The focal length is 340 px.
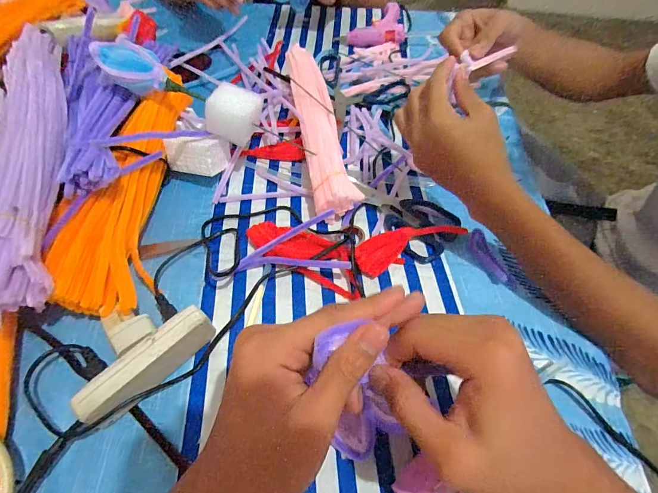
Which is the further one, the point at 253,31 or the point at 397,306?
the point at 253,31

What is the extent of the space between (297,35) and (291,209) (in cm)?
42.4

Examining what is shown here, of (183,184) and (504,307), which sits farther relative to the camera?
(183,184)

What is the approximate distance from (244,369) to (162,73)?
36.4 cm

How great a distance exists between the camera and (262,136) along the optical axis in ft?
1.574

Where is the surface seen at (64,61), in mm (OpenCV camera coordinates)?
(-326, -228, 419)

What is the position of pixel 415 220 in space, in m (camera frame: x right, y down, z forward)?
(0.104, -0.031, 0.407)

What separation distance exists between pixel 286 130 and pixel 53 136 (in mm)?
261

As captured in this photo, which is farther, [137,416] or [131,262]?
[131,262]

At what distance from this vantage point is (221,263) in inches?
14.75

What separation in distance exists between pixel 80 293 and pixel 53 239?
5.9 centimetres

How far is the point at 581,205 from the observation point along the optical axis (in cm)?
68.3

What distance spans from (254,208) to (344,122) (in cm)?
19.5

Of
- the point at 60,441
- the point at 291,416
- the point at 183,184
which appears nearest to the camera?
the point at 291,416

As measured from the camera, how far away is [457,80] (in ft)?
1.083

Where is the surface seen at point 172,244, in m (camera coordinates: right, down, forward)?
(-0.178, -0.002, 0.387)

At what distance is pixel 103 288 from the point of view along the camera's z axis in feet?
1.027

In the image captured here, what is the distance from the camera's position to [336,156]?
406 mm

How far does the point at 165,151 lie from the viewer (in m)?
0.404

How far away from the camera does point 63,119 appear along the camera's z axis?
1.175 ft

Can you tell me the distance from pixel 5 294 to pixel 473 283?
0.413 metres

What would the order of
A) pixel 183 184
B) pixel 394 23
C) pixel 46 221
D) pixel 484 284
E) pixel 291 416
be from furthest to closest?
pixel 394 23
pixel 183 184
pixel 484 284
pixel 46 221
pixel 291 416

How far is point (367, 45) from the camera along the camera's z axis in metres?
0.610
